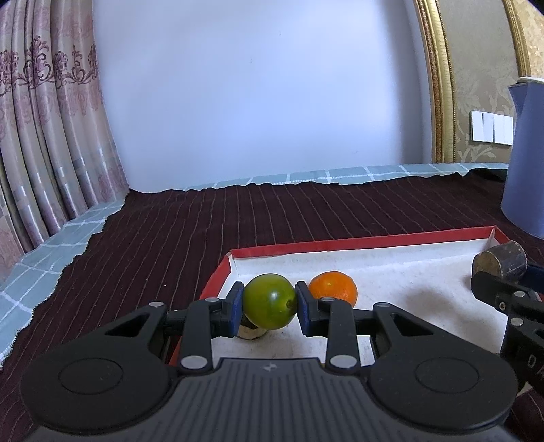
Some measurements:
[request] Work out which of the round green fruit at (x=270, y=301) and pixel (x=310, y=33) is closer to the camera.
[reply] the round green fruit at (x=270, y=301)
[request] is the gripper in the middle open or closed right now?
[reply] It's closed on a round green fruit.
[request] Camera distance of the orange at (x=335, y=287)? Roughly is fine. Spell it out.
[reply] twenty centimetres
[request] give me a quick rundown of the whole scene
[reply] A black gripper is over a white tray with a red rim, with a green fruit between its fingers and an orange one just behind. The tray sits on a dark brown ribbed cloth over a pale blue patterned one. There's a curtain on the left, gold-trimmed edging at the back right, and a dark cylindrical chunk near another black gripper part at the right edge.
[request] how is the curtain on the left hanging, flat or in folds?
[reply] in vertical folds
